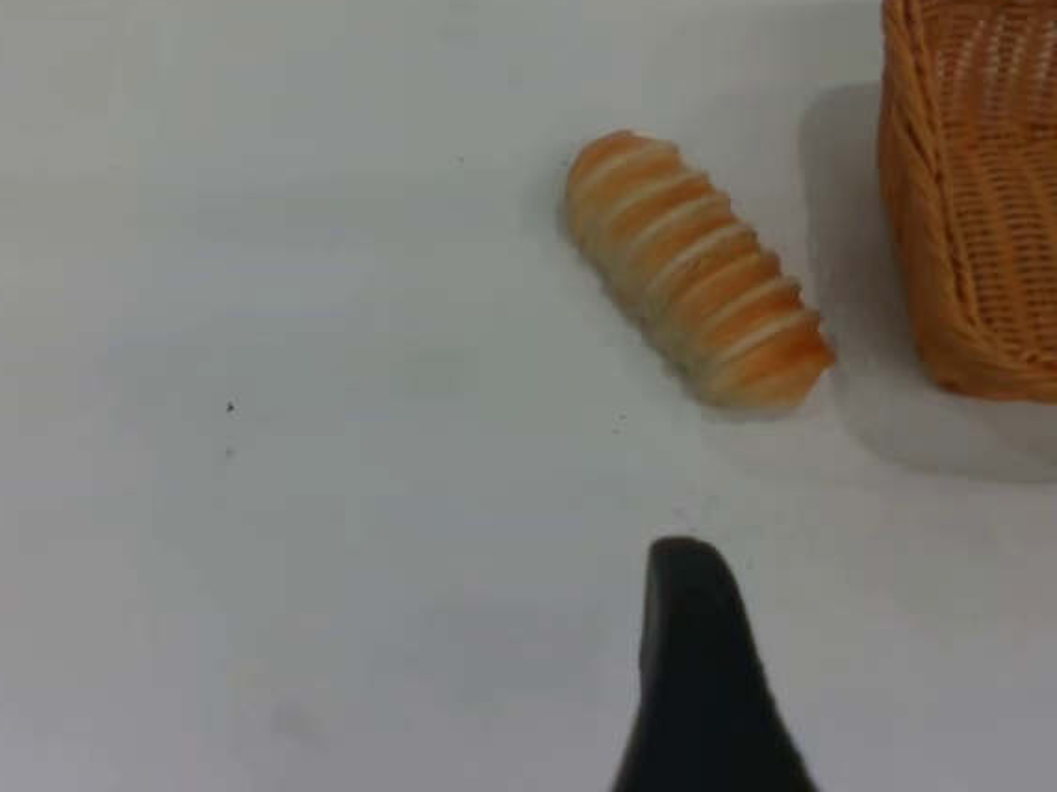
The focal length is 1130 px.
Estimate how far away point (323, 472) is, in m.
0.473
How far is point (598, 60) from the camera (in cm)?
57.1
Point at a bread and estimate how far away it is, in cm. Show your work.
Location: (694, 268)
Endpoints: (586, 145), (799, 403)
Size in pixels = sqrt((799 - 586)^2 + (403 - 145)^2) = 335 px
Actual size ≈ 14.7 cm
Depth = focal length * actual size / size in pixels = 1130 * 14.7 / 335 = 49.6 cm
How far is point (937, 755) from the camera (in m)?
0.431
